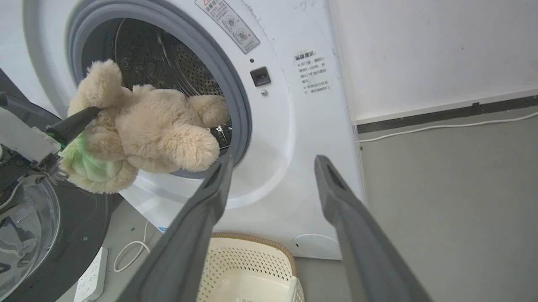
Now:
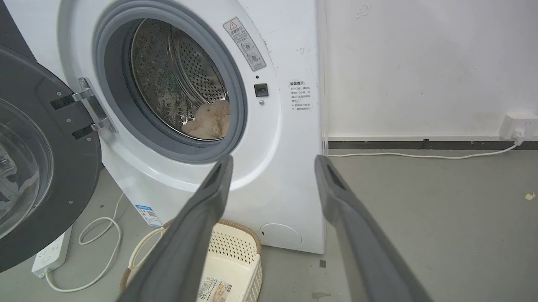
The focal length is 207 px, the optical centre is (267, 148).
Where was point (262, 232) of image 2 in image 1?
[296, 244]
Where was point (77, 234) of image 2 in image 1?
[112, 261]
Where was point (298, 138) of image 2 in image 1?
[319, 130]
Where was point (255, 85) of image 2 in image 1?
[252, 72]
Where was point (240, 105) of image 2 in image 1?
[239, 101]
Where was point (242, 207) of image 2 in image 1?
[268, 221]
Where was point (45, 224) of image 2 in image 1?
[65, 265]
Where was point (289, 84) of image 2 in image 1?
[294, 59]
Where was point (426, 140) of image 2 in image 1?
[476, 104]
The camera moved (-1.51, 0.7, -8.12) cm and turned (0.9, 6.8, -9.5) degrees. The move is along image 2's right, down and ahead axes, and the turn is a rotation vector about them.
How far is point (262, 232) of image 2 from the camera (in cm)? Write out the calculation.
Match in image 1: (296, 244)
Lens distortion: small
Corrected for the turn = (296, 244) rotated by (-0.9, -6.8, 9.5) degrees = (255, 249)
Parallax in y = 249 - 232 = 17 px
Pixels from centre = 249 - 148 = 101 px
Depth = (focal length × move down - pixels from centre × move ahead) / parallax = (207 × 0.7 - 101 × (-8.12)) / 17 = (144.9 - (-820.12)) / 17 = 965.02 / 17 = 56.8 cm
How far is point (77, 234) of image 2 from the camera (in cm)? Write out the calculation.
Match in image 1: (112, 261)
Lens distortion: too large to triangulate
Depth by eye ≈ 79.7 cm
